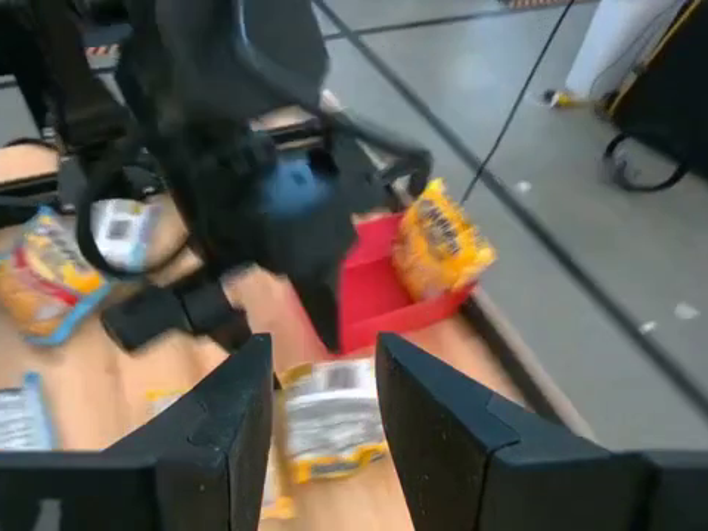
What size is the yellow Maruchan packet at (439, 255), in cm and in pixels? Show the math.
Real size ~ 10.5 cm
Edge pixels: (406, 211), (462, 287)
Apparent size = sqrt((462 - 406)**2 + (287 - 211)**2) = 94 px
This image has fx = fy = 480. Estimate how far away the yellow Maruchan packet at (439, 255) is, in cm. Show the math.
Distance = focal length * real size / apparent size = 480 * 10.5 / 94 = 53.6 cm
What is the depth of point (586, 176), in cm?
205.3
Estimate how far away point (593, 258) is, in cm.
174.9
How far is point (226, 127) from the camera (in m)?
0.225
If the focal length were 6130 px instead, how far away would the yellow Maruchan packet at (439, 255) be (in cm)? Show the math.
Distance = focal length * real size / apparent size = 6130 * 10.5 / 94 = 684.7 cm
